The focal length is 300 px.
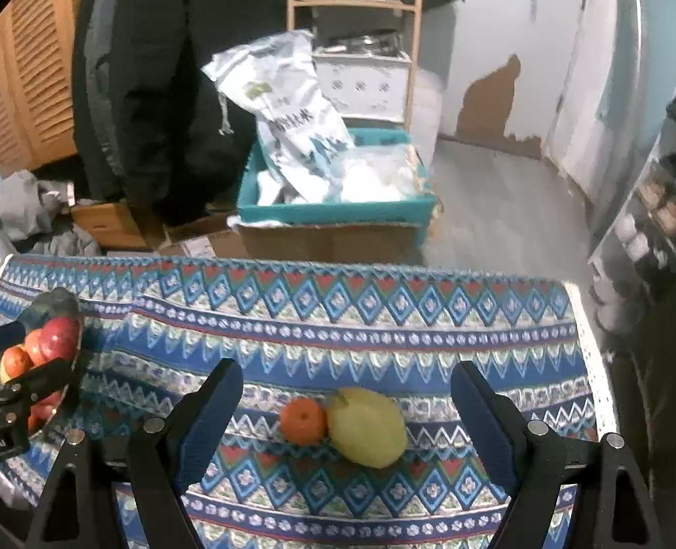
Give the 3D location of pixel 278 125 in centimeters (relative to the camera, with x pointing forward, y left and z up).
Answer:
(47.8, 10.4, 26.0)

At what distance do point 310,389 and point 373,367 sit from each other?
70 millimetres

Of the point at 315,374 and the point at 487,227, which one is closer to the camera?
the point at 315,374

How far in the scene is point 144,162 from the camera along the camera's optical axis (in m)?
0.509

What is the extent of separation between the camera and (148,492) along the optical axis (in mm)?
45

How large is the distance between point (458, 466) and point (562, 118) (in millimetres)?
1807

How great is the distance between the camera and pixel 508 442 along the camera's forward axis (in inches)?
2.42

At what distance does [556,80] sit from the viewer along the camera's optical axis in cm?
105.3

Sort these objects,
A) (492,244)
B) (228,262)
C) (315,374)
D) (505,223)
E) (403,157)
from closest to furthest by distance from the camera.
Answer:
(315,374) < (228,262) < (403,157) < (492,244) < (505,223)

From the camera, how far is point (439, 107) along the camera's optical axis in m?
0.928

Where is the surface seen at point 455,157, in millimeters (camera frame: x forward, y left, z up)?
(1348, -575, 582)

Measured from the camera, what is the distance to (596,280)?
0.850 metres

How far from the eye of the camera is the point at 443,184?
3.868 ft

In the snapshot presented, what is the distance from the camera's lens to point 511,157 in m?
1.414

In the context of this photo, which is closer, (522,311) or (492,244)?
(522,311)

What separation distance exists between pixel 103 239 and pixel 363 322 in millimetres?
1027

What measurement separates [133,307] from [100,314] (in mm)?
100

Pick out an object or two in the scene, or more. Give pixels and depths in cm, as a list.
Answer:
- larger yellow-green fruit (368, 426): 22.2 cm
